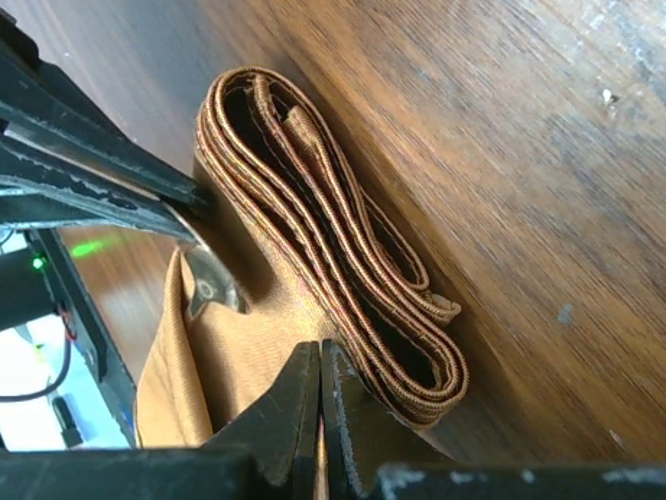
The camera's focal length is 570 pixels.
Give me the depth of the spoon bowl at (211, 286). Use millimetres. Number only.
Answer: 158
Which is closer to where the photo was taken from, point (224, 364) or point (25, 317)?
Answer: point (224, 364)
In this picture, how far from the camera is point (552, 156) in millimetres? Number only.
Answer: 88
